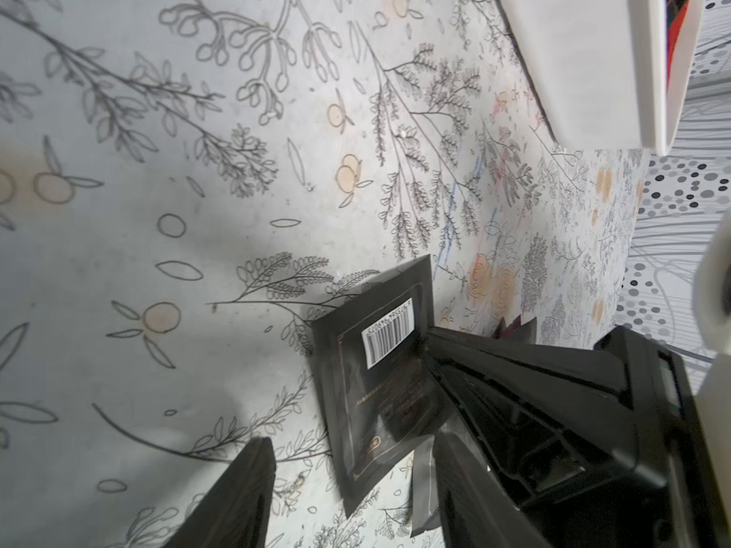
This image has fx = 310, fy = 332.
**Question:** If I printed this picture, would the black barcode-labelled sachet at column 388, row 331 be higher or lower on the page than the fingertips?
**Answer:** higher

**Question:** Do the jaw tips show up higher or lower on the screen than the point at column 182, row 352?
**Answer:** lower

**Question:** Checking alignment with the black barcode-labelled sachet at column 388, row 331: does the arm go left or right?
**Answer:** right

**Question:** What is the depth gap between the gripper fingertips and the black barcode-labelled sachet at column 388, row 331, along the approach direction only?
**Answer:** 0.050 metres

